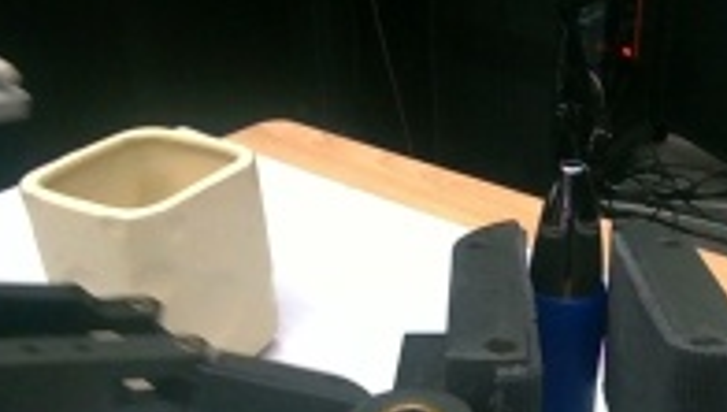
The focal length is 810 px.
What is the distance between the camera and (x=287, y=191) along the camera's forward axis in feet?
2.02

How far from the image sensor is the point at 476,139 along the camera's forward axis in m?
1.81

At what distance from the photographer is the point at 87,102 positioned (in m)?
1.17

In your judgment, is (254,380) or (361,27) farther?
(361,27)

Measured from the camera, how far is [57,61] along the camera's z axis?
44.18 inches

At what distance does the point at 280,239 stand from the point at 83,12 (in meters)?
0.72

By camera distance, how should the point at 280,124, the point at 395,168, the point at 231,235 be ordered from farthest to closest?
the point at 280,124, the point at 395,168, the point at 231,235

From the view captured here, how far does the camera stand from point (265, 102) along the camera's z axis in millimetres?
1407

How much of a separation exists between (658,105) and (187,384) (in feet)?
7.33

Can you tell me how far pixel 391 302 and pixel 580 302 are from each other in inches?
15.05

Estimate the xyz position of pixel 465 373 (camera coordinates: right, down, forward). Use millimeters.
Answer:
(8, 13, 64)

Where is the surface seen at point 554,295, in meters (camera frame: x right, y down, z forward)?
(0.021, 0.010, 0.086)

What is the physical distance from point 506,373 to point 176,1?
124.2 centimetres

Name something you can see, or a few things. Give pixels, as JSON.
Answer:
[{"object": "blue pen", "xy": [565, 350]}]

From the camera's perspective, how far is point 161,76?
124.7 cm

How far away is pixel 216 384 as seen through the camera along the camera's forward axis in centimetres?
19.1

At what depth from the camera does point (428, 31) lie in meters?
1.78
